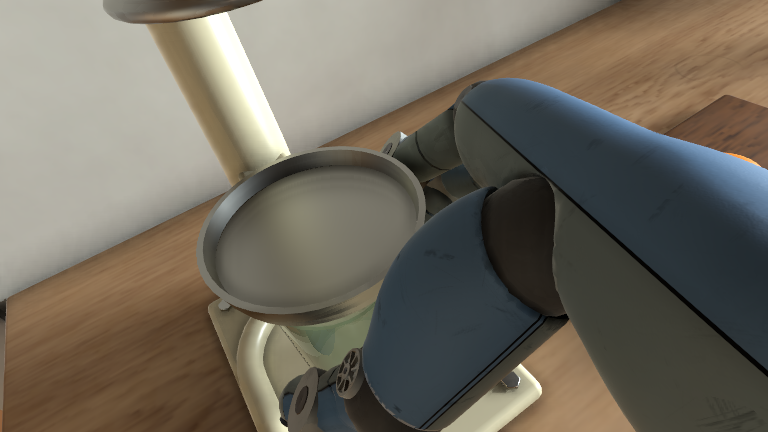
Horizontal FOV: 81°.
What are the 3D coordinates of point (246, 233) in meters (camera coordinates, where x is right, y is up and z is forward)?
(-0.068, -0.009, 0.222)

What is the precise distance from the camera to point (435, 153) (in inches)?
8.59

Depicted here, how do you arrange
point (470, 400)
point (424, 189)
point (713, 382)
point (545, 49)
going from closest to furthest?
point (713, 382)
point (470, 400)
point (424, 189)
point (545, 49)

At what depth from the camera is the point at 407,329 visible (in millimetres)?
128

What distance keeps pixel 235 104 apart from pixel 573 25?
564 mm

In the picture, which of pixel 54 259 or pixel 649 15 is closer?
pixel 54 259

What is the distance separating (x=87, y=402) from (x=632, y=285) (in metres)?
0.38

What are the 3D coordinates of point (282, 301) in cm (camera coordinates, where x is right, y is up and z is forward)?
(-4.2, -3.6, 18.8)

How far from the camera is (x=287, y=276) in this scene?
197 mm

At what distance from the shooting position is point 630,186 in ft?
0.30

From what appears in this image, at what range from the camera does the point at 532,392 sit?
0.27m

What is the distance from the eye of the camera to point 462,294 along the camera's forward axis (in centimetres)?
11.7

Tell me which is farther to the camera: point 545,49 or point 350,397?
point 545,49

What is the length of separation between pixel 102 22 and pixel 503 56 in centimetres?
46.2

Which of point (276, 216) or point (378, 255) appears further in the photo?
point (276, 216)

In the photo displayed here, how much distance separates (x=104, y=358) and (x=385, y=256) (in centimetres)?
28.6

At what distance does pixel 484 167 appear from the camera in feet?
0.50

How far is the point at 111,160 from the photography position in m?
0.41

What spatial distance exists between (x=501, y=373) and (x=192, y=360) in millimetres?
283

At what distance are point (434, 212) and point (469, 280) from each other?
0.562ft

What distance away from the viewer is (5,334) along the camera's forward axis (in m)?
0.39

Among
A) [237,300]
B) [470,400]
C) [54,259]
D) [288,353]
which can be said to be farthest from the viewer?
[54,259]

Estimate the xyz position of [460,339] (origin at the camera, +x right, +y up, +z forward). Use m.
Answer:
(0.021, -0.033, 0.120)
